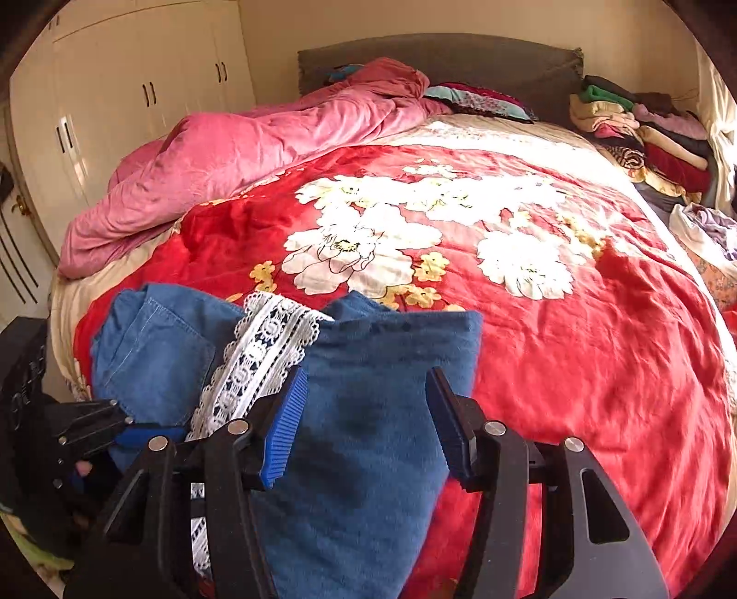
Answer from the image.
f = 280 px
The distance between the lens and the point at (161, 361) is 20.2 cm.
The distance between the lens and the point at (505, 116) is 115.5 cm.
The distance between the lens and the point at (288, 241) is 32.9 cm.
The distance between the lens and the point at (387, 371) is 15.8 cm.
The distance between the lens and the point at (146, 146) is 81.5 cm.
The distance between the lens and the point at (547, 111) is 122.9 cm.
